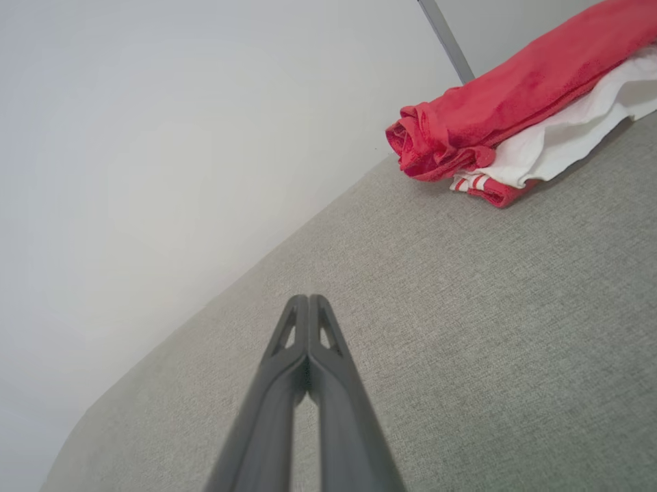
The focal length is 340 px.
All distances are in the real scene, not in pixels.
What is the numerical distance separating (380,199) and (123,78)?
43.6 cm

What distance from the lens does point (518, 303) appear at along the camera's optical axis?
0.185 m

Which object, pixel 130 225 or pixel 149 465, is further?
pixel 130 225

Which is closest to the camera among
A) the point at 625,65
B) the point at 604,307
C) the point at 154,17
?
the point at 604,307

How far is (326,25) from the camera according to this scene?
20.65 inches

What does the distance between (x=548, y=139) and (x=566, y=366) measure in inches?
5.88

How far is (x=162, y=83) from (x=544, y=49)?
19.27 inches

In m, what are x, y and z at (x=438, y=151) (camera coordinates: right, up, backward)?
(0.083, 0.072, -0.269)

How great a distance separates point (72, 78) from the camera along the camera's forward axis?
1.567 ft

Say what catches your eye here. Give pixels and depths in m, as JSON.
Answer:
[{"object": "garment", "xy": [523, 116], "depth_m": 0.255}]

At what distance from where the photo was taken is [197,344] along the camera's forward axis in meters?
0.387

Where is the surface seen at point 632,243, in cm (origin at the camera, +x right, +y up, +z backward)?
(14.9, 0.1, -17.3)

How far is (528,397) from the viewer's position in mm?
153

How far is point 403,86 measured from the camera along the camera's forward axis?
0.589 m

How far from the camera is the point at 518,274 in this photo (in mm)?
196

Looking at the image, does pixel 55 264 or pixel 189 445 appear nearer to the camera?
pixel 189 445

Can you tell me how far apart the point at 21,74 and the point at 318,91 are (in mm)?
429

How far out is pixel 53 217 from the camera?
1.841 ft
